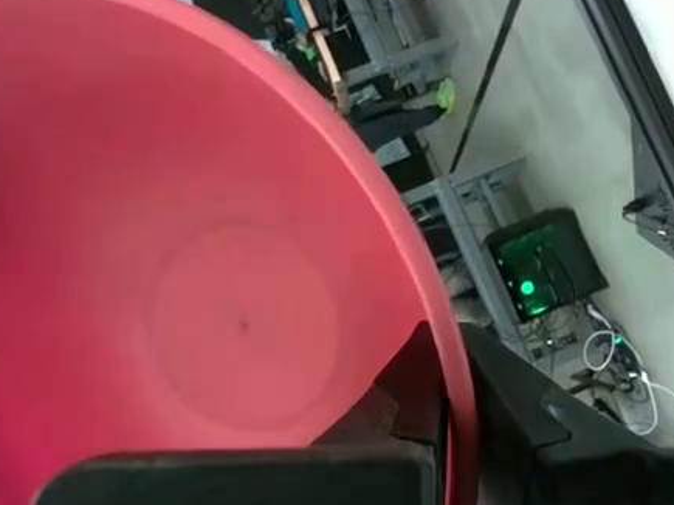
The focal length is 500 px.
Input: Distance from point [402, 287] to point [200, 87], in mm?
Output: 57mm
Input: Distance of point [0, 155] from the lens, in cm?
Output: 13cm
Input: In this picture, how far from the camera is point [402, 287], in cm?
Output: 10cm
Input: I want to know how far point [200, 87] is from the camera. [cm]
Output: 11cm
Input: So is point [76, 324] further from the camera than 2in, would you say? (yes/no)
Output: yes
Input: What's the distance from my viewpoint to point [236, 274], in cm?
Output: 14cm
